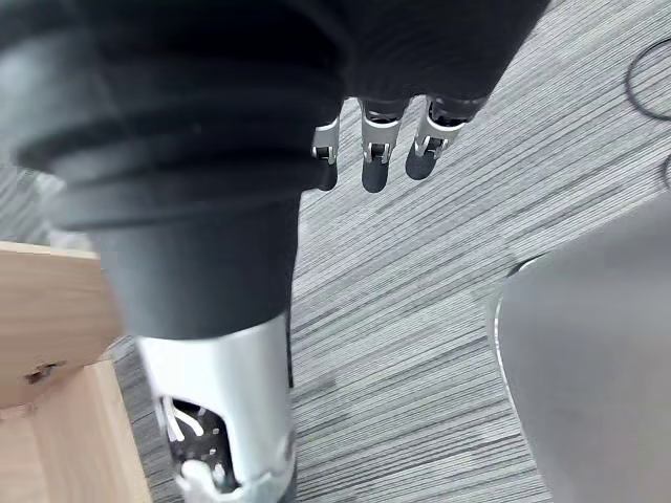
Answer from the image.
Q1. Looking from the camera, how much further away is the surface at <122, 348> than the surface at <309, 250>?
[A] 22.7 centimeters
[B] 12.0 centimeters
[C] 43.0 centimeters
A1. A

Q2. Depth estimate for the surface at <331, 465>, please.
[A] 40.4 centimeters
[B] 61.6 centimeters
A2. B

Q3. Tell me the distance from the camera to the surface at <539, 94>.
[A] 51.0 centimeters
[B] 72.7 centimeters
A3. A

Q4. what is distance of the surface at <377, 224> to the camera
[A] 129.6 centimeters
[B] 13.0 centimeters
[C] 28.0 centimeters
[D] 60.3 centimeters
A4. D

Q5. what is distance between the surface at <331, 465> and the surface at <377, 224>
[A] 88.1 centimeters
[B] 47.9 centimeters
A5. B

